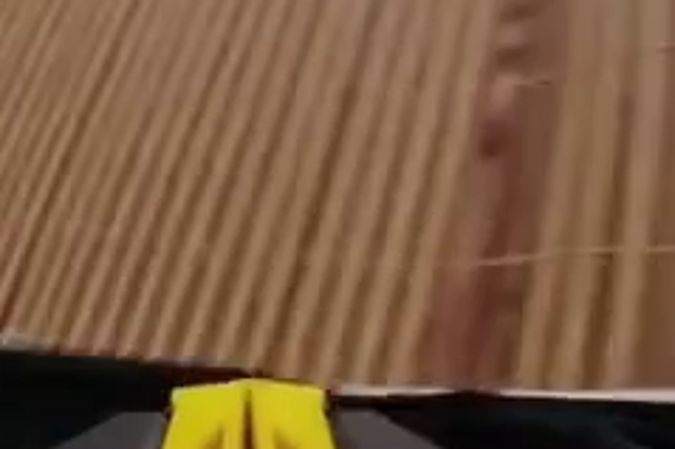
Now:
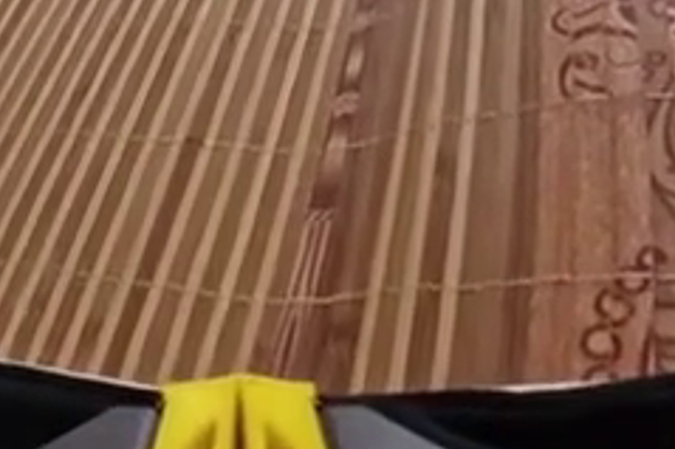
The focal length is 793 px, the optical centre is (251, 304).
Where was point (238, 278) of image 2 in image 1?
[405, 241]
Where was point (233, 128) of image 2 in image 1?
[392, 76]
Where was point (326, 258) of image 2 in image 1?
[498, 214]
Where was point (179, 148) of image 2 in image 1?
[335, 101]
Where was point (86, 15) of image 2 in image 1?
out of view
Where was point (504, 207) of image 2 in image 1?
out of view
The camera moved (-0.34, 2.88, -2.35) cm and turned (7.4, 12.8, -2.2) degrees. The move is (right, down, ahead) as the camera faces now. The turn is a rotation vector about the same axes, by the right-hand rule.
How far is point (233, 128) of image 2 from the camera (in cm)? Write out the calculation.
Match in image 1: (392, 76)
Lens distortion: too large to triangulate
Depth ≈ 35.7 cm
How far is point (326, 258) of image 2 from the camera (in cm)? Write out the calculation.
Match in image 1: (498, 214)
Lens distortion: too large to triangulate
Depth ≈ 30.6 cm
